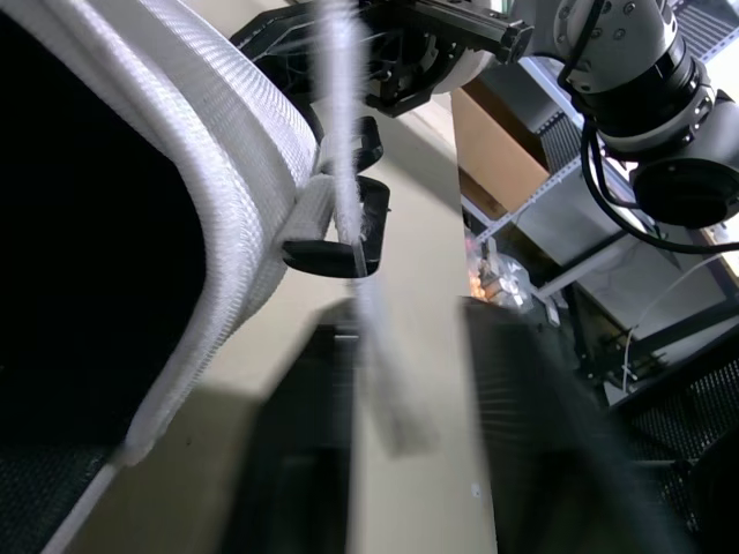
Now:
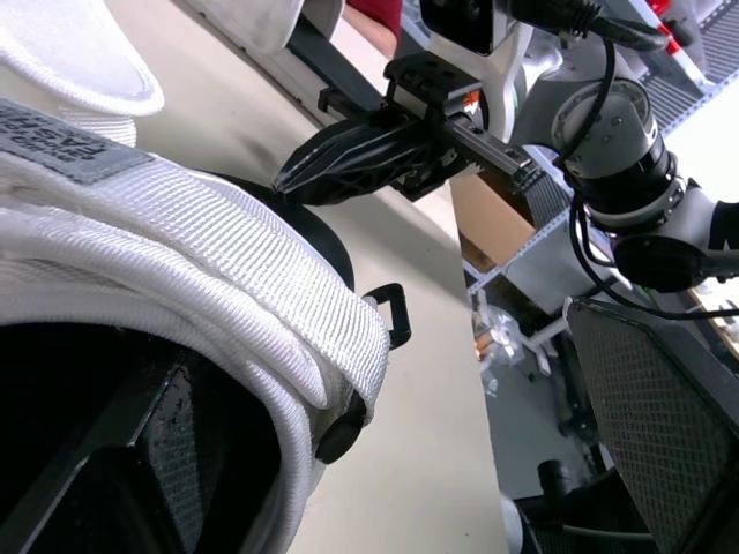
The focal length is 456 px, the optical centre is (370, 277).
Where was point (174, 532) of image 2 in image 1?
on the gripper
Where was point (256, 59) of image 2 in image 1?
out of view
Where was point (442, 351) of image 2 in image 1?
[425, 248]
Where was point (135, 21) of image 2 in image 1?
out of view
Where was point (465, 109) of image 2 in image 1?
out of view
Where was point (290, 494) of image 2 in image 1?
moved
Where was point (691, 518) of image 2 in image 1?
on the gripper
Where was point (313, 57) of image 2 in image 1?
out of view
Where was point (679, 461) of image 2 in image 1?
on the gripper
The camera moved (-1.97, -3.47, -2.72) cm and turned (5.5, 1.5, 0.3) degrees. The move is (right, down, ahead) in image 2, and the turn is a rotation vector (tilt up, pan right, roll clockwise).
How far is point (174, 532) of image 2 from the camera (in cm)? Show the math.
Same point in image 1: it moves with the camera, so can't triangulate
Estimated depth ≈ 6.1 cm
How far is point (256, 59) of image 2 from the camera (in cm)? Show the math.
Same point in image 1: out of view, so can't triangulate
Estimated depth ≈ 31.8 cm
